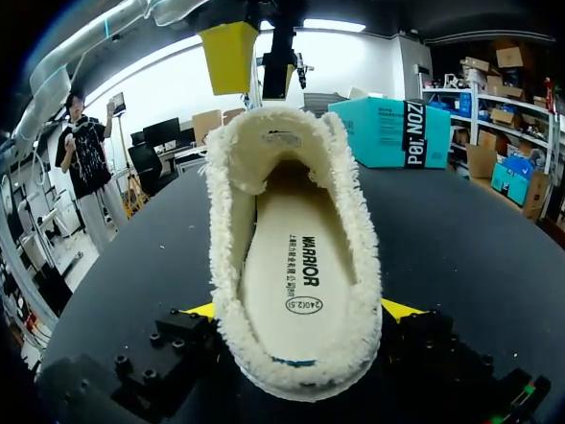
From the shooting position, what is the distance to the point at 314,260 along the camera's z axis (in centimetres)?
11.1

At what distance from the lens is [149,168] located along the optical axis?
1871mm

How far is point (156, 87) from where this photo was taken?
228.7 cm

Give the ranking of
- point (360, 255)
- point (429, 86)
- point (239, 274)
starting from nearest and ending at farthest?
point (360, 255)
point (239, 274)
point (429, 86)

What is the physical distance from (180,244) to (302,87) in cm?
179.4

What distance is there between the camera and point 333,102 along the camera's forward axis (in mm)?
2602

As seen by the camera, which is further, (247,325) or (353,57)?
(353,57)

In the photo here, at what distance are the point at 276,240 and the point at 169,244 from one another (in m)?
0.149

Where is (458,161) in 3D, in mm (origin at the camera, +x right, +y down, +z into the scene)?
(2309, -735, 1871)

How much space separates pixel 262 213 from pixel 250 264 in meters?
0.051

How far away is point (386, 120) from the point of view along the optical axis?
0.318m

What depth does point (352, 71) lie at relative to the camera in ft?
8.148

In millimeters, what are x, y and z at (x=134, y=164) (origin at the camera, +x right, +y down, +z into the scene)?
(-1651, -548, 1754)

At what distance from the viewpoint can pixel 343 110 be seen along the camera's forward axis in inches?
17.94

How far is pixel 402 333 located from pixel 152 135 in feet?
10.398

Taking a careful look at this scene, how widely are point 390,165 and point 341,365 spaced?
0.401 m

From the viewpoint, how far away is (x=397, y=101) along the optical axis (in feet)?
0.975

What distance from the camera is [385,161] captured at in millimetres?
358

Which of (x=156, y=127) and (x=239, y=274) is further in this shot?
(x=156, y=127)

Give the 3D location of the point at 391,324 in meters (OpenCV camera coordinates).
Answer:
(0.047, 0.049, 0.068)

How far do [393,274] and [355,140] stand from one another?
365mm

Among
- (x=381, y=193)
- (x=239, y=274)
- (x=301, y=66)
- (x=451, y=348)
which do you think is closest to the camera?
(x=451, y=348)
